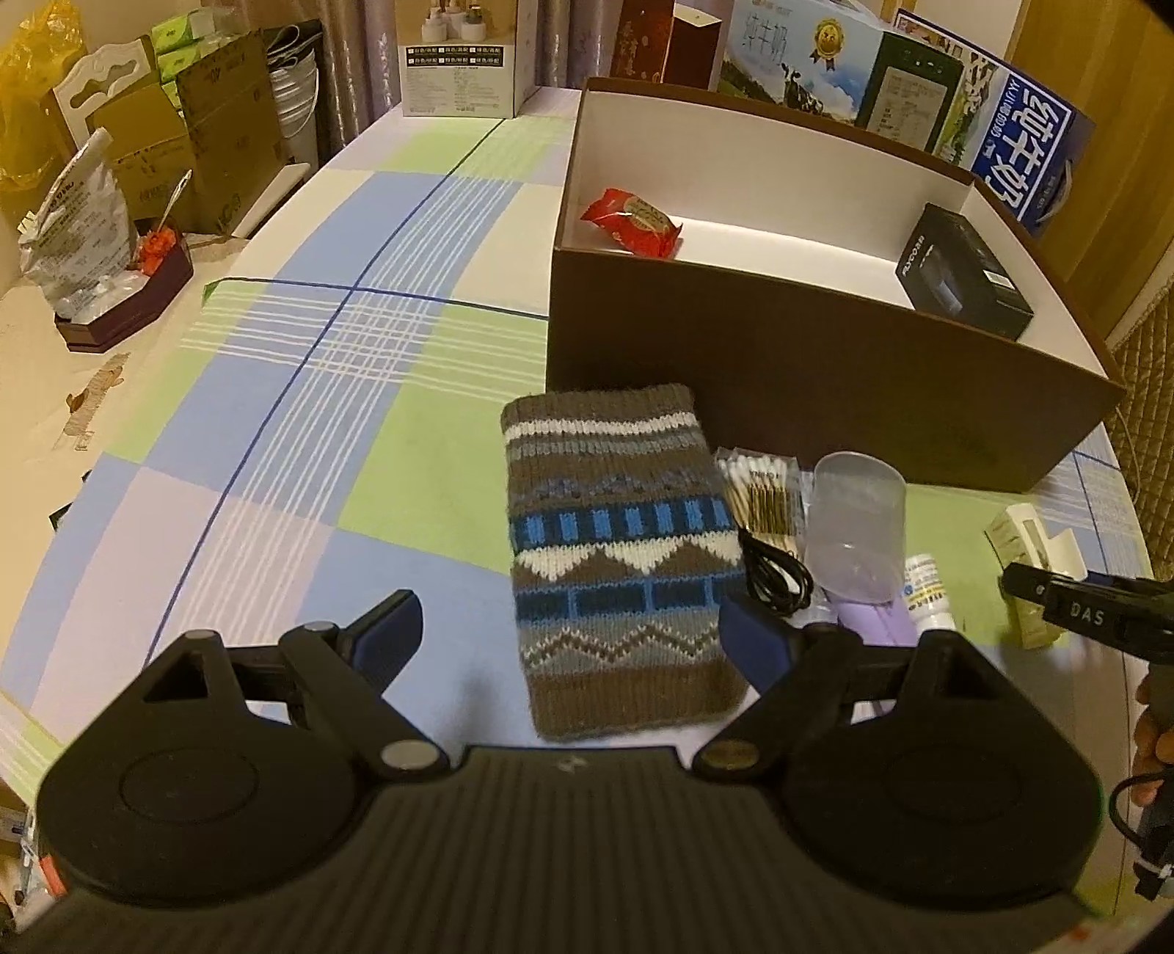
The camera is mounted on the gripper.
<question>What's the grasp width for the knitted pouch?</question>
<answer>0.090 metres</answer>
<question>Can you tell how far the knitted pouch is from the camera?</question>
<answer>0.200 metres</answer>
